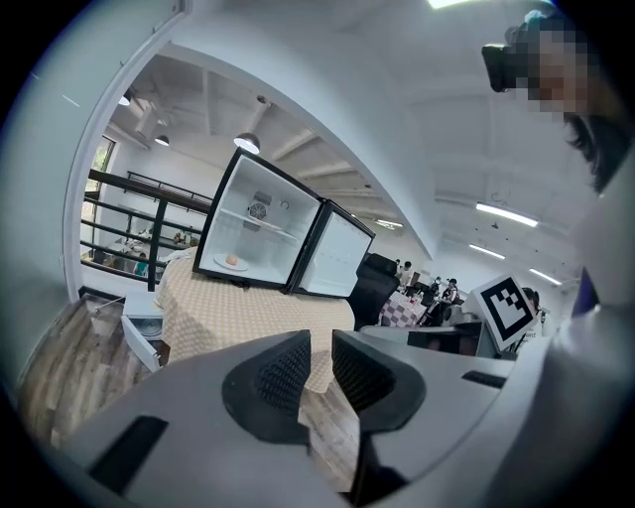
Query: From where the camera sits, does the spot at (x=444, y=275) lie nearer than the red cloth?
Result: I can't spot any red cloth.
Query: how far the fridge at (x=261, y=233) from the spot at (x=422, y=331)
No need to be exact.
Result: 79 cm
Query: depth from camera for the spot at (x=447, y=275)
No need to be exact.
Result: 444 cm
